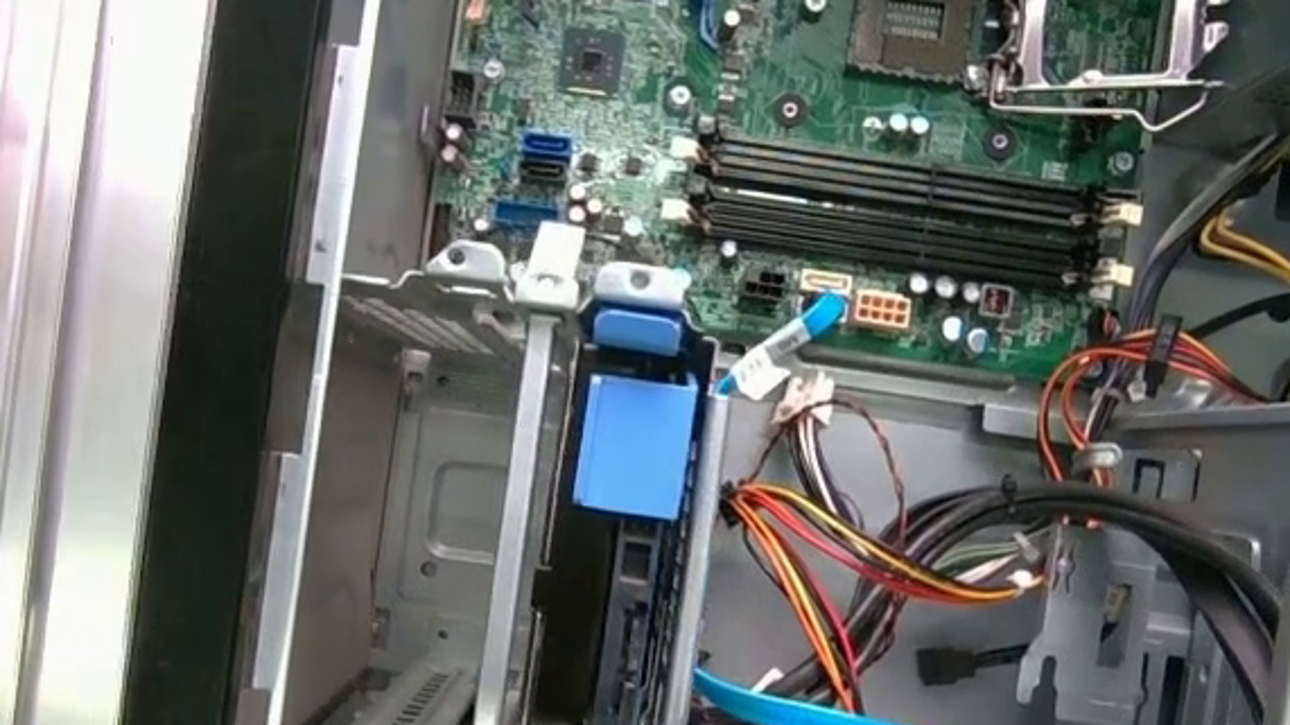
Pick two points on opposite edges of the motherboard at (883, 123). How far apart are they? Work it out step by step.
Real size ≈ 24.5 cm
Endpoints: (449, 78), (1141, 150)
Size in pixels = sqrt((1141 - 449)^2 + (150 - 78)^2) = 696 px
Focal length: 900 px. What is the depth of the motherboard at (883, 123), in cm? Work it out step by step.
Distance = focal length * real size / size in pixels = 900 * 24.5 / 696 = 31.7 cm
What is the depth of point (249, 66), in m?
0.158
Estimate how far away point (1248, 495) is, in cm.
23.7
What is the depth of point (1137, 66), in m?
0.311
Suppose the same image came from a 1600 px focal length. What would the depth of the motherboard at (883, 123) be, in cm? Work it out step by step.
Distance = focal length * real size / size in pixels = 1600 * 24.5 / 696 = 56.3 cm
